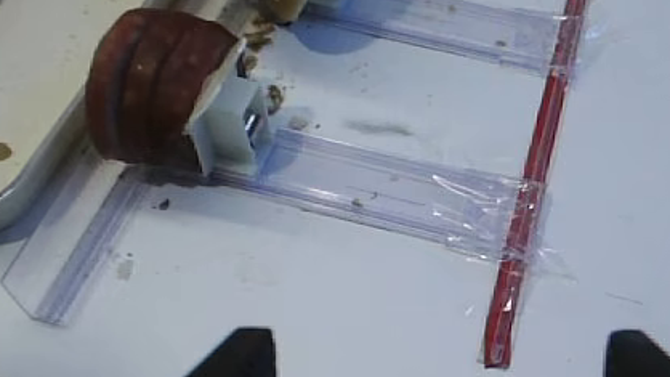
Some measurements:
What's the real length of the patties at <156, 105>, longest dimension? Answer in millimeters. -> 62 millimeters
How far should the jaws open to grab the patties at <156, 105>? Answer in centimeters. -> 4.1 centimeters
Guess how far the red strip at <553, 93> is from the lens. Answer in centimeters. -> 36.3 centimeters
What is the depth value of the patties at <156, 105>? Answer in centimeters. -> 28.0 centimeters
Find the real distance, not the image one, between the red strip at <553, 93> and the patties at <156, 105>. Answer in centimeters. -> 17.5 centimeters
